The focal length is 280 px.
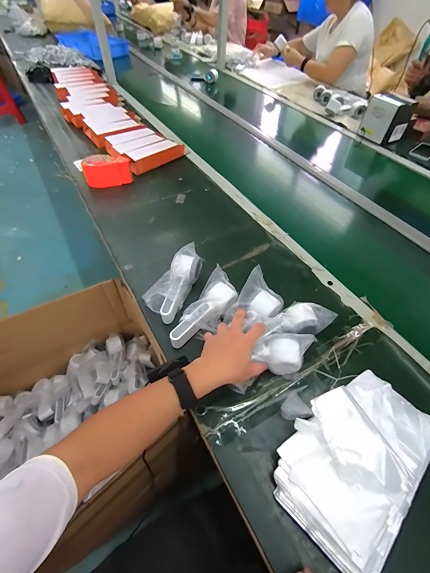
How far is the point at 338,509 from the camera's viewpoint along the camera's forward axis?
0.37 m

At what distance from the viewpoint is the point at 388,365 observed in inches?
20.72

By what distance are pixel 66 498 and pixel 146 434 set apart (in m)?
0.10

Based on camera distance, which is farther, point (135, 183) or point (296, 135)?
point (296, 135)

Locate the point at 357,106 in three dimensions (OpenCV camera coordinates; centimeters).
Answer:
(66.1, -83.4, 128.5)

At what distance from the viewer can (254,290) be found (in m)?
0.56

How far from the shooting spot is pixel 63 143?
1.05 m

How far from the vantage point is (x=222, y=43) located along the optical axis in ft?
5.47

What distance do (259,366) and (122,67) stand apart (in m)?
2.23

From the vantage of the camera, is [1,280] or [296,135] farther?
[296,135]

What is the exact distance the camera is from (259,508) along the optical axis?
0.40 m

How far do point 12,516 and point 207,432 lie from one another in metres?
0.27

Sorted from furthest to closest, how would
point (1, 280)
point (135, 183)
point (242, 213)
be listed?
1. point (1, 280)
2. point (135, 183)
3. point (242, 213)

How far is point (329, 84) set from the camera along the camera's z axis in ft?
5.06

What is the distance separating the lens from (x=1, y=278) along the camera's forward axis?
163.2 cm

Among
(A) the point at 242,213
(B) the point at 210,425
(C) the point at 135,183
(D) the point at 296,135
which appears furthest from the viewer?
(D) the point at 296,135

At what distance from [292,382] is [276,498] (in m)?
0.18

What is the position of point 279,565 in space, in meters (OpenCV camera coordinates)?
(0.084, 0.362, 0.360)

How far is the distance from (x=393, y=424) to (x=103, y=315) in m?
0.76

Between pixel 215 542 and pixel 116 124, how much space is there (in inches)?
51.54

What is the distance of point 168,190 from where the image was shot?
88.5 centimetres

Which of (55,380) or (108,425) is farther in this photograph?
(55,380)

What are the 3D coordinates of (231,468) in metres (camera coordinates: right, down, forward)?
(0.025, 0.280, 0.427)
